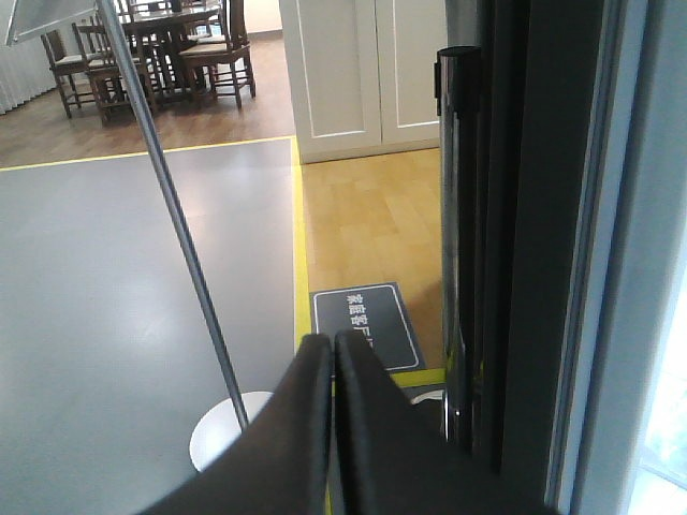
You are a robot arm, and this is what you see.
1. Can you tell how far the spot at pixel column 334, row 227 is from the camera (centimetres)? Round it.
228 centimetres.
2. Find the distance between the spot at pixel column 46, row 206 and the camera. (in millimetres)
2837 millimetres.
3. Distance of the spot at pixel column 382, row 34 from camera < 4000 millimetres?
Yes.
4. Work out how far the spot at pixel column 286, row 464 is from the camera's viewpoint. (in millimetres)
68 millimetres.
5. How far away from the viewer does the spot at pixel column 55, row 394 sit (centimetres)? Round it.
152 centimetres.
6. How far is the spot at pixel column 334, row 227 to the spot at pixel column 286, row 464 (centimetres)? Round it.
221 centimetres.
